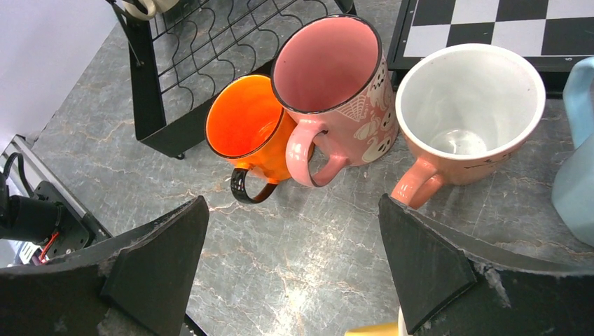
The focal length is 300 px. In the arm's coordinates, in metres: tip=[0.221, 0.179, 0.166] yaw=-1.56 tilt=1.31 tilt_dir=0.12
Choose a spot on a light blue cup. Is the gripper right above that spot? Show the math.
Light blue cup: at (572, 197)
Spot straight below the gripper: (360, 247)
Gap right in the picture ≈ 0.144 m
Gap up in the picture ≈ 0.011 m
Picture right, in the arm's axes = (cos(yaw), sin(yaw)) = (cos(-1.56), sin(-1.56)) = (0.011, -1.000)
Picture up, in the arm's axes = (-sin(yaw), cos(yaw)) = (1.000, 0.011)
Move = gap right · picture right + gap up · picture up = 0.144 · (0.011, -1.000) + 0.011 · (1.000, 0.011) = (0.013, -0.144) m
Target = tip + move = (0.221, 0.179) + (0.013, -0.144) = (0.234, 0.035) m
Length of the move = √(0.013² + (-0.144)²) = 0.145 m
Lined up (within 0.02 m)? 0.145 ≥ 0.02, so no
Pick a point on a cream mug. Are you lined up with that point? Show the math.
Cream mug: at (471, 96)
Spot straight below the gripper: (360, 247)
Gap right in the picture ≈ 0.107 m
Gap up in the picture ≈ 0.099 m
Picture right, in the arm's axes = (cos(yaw), sin(yaw)) = (cos(-1.56), sin(-1.56)) = (0.011, -1.000)
Picture up, in the arm's axes = (-sin(yaw), cos(yaw)) = (1.000, 0.011)
Move = gap right · picture right + gap up · picture up = 0.107 · (0.011, -1.000) + 0.099 · (1.000, 0.011) = (0.100, -0.106) m
Target = tip + move = (0.221, 0.179) + (0.100, -0.106) = (0.321, 0.073) m
Length of the move = √(0.100² + (-0.106)²) = 0.146 m
Lined up (within 0.02 m)? 0.146 ≥ 0.02, so no
